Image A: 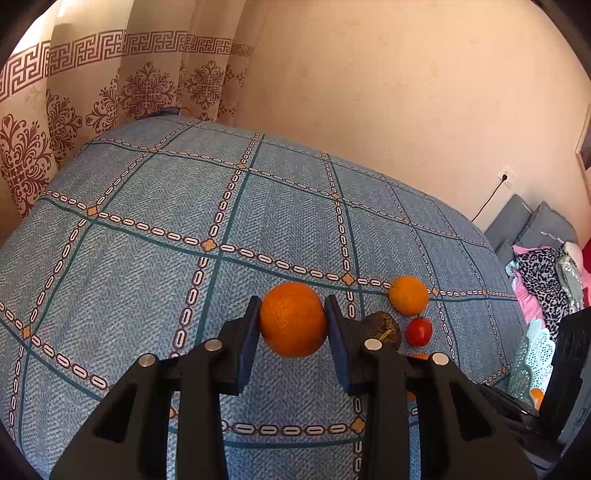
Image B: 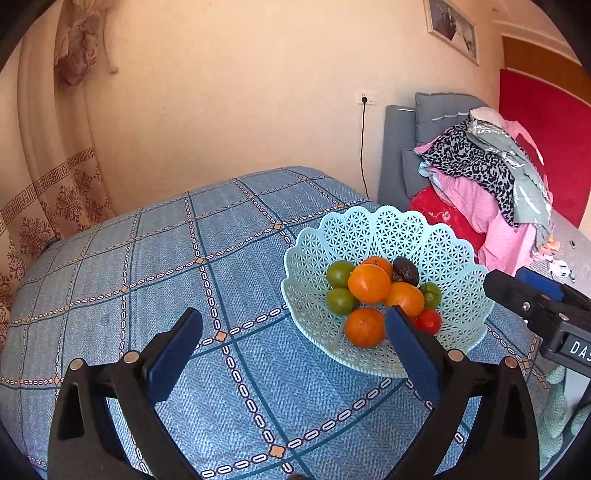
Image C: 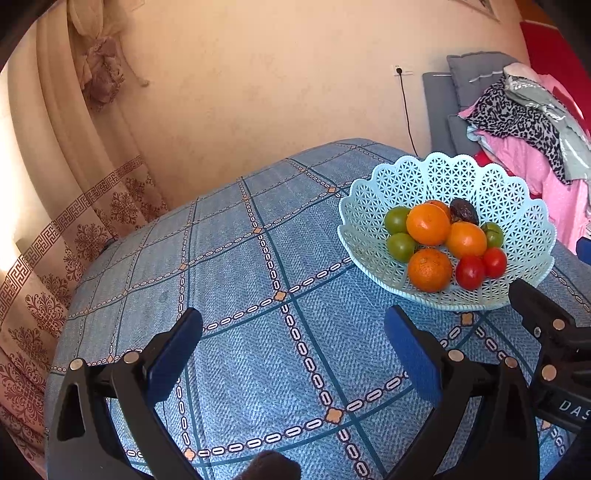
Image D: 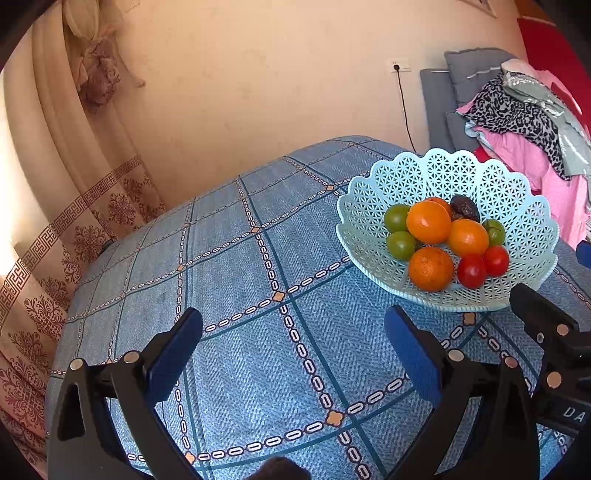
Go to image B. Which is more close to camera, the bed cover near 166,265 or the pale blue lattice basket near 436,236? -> the pale blue lattice basket
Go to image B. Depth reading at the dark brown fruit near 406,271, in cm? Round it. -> 22 cm
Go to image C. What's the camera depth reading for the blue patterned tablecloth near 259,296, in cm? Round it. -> 23 cm
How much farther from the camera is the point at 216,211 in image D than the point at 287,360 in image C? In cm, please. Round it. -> 24 cm
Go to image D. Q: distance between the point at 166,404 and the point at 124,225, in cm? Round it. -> 78 cm
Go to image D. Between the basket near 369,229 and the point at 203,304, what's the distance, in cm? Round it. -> 20 cm
